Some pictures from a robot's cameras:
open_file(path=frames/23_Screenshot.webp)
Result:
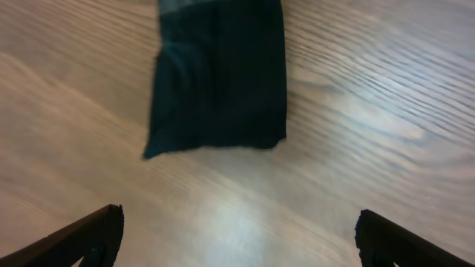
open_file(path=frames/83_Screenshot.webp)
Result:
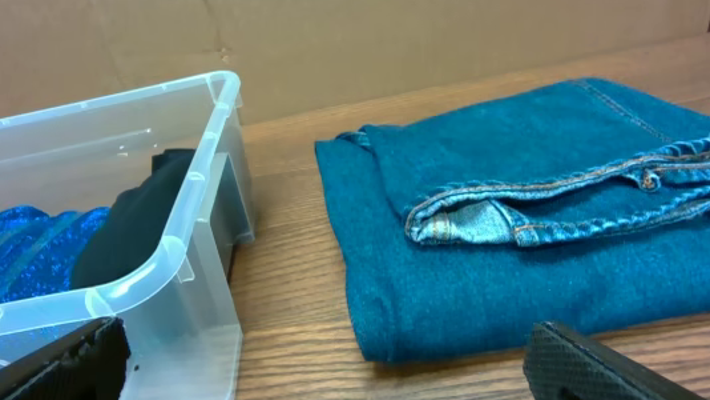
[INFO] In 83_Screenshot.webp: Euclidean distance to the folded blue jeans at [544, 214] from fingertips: 24.1 cm
